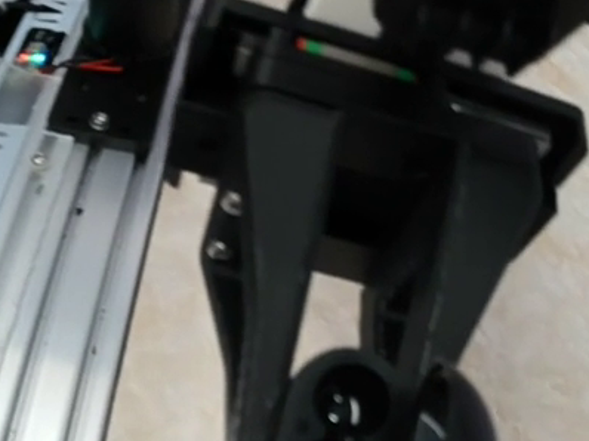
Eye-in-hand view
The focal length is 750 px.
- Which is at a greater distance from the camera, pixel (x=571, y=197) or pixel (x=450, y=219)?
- It would be pixel (x=571, y=197).
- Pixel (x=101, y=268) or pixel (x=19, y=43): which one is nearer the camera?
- Pixel (x=101, y=268) is nearer.
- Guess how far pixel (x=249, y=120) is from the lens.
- Around 6.0 inches.
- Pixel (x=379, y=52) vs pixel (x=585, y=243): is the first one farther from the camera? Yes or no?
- no
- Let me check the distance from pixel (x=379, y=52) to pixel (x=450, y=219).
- 1.7 inches or so.
